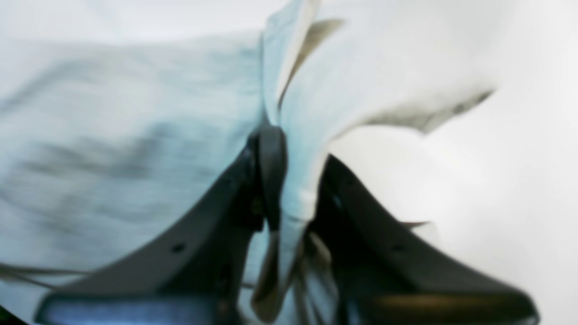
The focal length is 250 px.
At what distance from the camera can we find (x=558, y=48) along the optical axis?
0.857 ft

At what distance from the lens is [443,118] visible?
0.778 ft

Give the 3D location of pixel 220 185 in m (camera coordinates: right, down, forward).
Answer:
(-0.023, 0.008, 0.084)

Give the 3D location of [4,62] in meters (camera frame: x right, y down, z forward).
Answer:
(-0.250, -0.088, 0.211)

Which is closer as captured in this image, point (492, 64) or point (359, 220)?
point (359, 220)

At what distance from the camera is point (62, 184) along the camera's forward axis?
0.591 ft

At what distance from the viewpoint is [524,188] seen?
0.23 metres

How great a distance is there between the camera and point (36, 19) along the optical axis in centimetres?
22.2

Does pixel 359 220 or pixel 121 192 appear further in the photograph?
pixel 121 192

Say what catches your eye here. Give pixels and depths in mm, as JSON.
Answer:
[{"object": "t-shirt", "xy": [135, 135], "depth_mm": 184}]

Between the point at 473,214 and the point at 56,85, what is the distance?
15.27 inches

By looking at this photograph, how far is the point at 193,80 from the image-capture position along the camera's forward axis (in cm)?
21.1

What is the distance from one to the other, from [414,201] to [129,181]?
0.24m

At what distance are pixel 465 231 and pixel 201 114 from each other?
0.825ft

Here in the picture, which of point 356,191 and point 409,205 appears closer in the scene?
point 356,191

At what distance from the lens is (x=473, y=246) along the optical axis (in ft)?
0.73

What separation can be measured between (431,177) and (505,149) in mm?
82

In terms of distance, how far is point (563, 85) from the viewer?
25.5 cm
